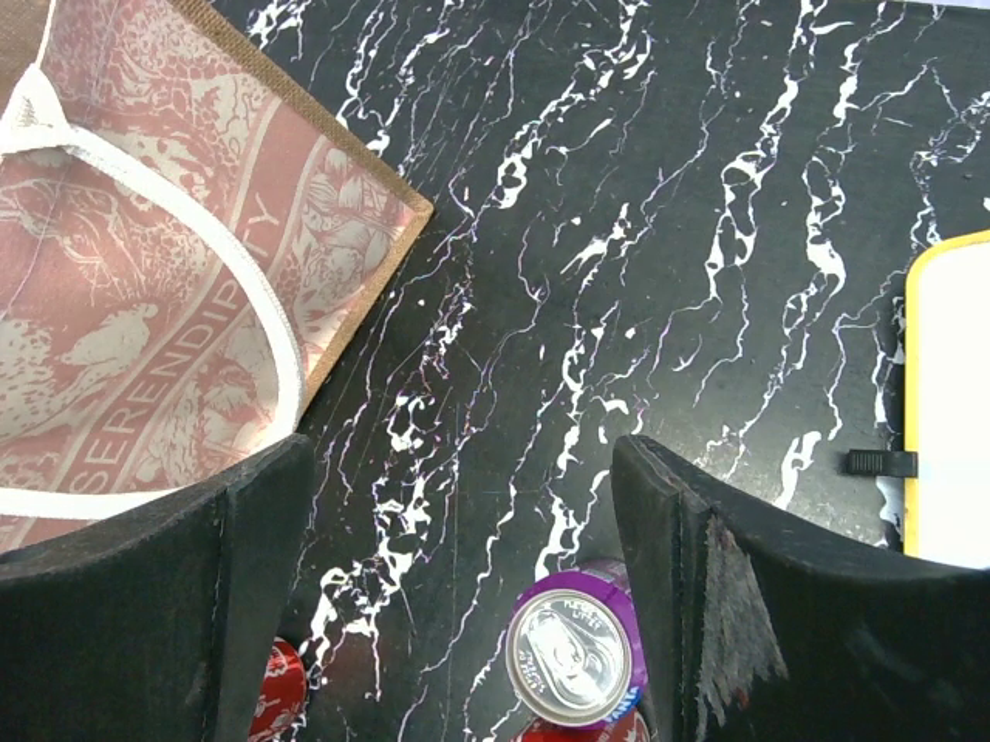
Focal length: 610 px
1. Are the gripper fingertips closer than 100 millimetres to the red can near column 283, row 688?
no
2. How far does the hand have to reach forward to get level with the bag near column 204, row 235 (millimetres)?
137 millimetres
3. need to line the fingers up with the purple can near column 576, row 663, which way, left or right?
right
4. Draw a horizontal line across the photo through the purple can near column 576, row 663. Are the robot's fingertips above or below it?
above
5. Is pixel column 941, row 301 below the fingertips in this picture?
no
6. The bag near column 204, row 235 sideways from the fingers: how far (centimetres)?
left 11.8 centimetres
